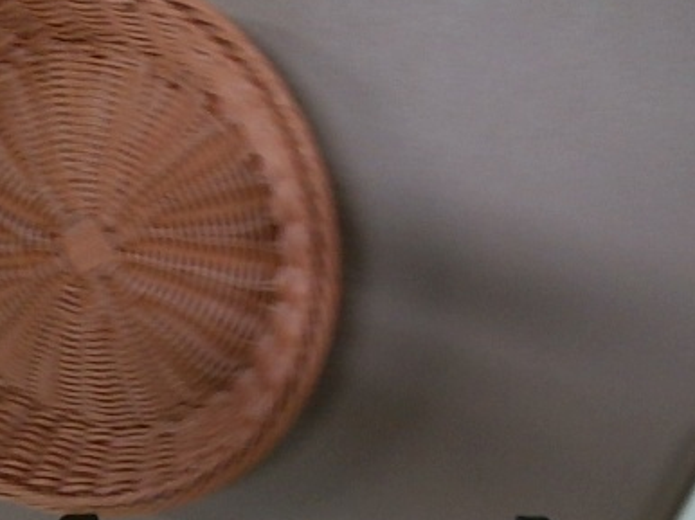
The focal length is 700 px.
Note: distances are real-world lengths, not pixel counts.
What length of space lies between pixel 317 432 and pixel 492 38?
0.234 metres

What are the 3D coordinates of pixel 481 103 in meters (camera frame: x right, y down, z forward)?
(0.068, -0.078, 0.355)

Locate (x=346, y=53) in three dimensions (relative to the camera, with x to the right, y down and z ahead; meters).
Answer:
(0.000, -0.105, 0.364)

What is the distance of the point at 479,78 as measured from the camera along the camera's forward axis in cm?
35.3

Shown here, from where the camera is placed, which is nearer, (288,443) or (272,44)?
(272,44)

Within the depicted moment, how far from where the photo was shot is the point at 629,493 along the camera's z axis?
0.372 m

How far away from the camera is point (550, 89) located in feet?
1.139

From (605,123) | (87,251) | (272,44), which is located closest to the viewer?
(605,123)

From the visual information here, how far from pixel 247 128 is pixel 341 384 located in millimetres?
149

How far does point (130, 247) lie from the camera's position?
1.288 feet

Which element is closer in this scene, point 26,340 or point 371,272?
point 371,272

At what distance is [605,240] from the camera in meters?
0.353

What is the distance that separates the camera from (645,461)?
367mm

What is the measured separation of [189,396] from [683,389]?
0.889 feet

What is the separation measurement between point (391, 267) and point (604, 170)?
11.9 centimetres

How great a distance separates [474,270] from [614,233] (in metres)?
0.073

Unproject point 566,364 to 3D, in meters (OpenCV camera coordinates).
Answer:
(0.117, 0.056, 0.367)

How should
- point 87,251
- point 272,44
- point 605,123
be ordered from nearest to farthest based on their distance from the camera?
point 605,123 → point 272,44 → point 87,251

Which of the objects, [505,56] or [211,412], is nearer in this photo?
[505,56]

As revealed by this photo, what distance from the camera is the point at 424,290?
1.233 feet

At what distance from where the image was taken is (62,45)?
383 mm

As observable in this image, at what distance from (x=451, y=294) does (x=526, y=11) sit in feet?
0.478

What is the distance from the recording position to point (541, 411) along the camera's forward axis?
14.73 inches
